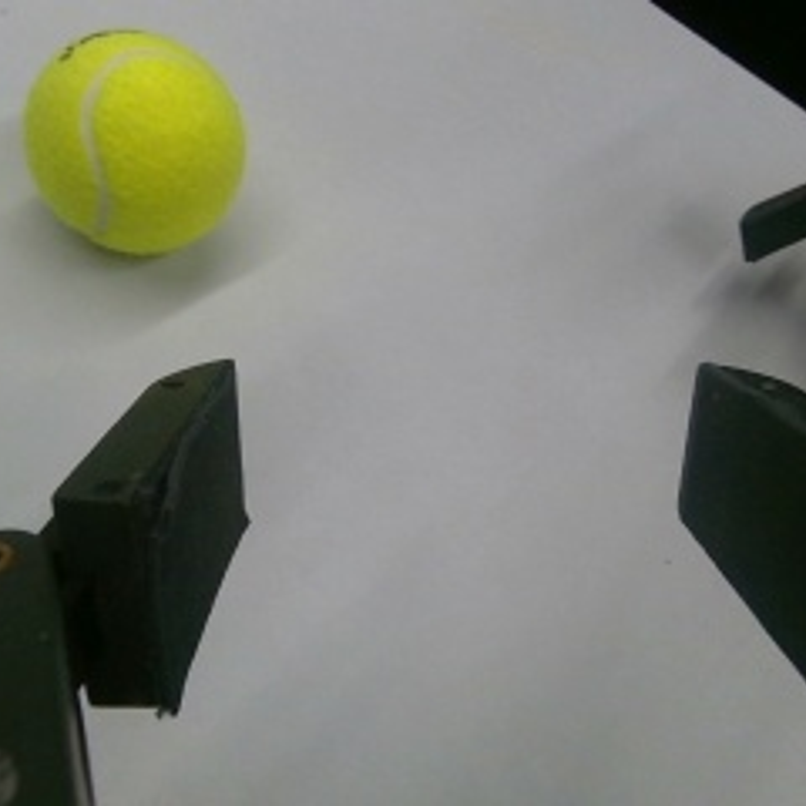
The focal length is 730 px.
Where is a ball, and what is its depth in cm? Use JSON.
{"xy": [136, 139], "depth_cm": 20.3}
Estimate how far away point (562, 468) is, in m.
0.256
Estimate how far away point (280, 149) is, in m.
0.301
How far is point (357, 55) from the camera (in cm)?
35.1
